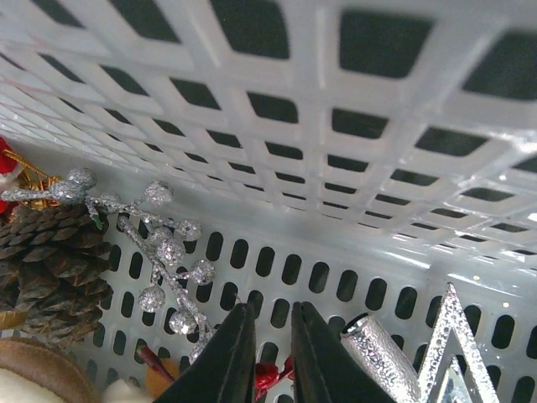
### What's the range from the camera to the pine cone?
About 11.0 cm.

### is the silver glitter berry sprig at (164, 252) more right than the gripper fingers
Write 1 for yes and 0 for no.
0

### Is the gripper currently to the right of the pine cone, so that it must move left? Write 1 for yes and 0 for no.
1

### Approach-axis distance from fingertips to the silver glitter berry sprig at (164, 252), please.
About 2.4 cm.

